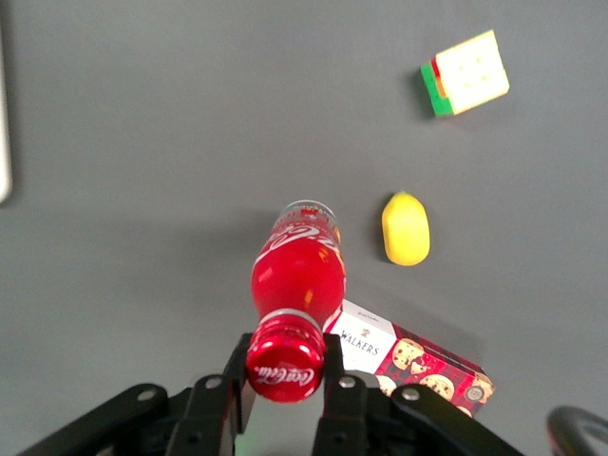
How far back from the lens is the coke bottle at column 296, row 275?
approx. 16.7 cm
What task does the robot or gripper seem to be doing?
Gripping a bottle
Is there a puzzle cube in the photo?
Yes, there is a puzzle cube near the top right.
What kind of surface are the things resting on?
They are on a plain, smooth grey surface.
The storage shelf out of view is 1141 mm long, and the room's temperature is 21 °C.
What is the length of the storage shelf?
The storage shelf is 1141 mm long.
